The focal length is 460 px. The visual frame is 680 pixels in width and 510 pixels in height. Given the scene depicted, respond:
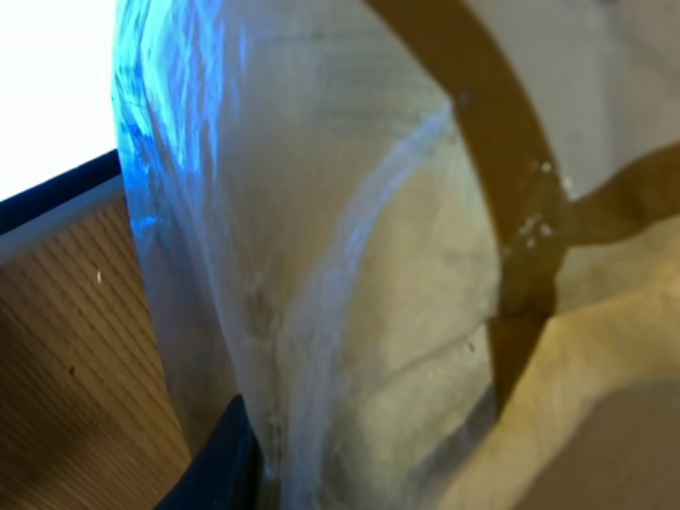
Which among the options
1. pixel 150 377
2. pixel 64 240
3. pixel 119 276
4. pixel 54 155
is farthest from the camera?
pixel 150 377

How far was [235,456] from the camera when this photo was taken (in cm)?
6.6

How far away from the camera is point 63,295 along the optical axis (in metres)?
0.195

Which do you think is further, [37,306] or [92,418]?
[92,418]

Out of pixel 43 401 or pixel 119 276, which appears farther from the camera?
pixel 119 276

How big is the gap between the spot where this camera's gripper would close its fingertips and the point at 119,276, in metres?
0.173

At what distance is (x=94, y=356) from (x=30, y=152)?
140mm

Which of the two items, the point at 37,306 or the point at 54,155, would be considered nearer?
the point at 54,155

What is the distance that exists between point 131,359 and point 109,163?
0.151 m

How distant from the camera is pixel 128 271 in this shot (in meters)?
0.235

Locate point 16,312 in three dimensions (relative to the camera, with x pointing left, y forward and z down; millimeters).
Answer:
(127, 174, 23)

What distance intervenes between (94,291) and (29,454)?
72 millimetres

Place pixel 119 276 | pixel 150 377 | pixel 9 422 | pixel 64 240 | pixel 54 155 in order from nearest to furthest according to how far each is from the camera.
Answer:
pixel 54 155, pixel 9 422, pixel 64 240, pixel 119 276, pixel 150 377

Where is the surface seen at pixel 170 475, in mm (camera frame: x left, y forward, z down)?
(103, 274, 134)

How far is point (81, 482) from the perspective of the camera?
20.8cm

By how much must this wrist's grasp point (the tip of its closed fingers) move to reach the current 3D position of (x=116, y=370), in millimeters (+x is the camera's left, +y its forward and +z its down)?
(110, 134, 24)

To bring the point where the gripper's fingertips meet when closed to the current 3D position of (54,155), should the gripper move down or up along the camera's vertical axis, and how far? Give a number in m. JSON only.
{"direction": "up", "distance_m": 0.059}

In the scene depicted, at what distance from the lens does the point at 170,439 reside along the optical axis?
273 mm

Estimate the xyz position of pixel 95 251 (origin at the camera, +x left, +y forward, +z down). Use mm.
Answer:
(116, 213, -2)

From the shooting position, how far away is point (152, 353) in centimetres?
25.5

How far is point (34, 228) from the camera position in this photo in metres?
0.103

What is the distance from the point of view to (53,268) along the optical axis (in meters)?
0.190

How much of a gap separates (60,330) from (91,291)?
0.92 inches

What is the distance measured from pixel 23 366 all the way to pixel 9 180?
0.114 meters

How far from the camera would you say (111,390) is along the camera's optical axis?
22.5 centimetres

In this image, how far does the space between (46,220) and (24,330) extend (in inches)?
3.98
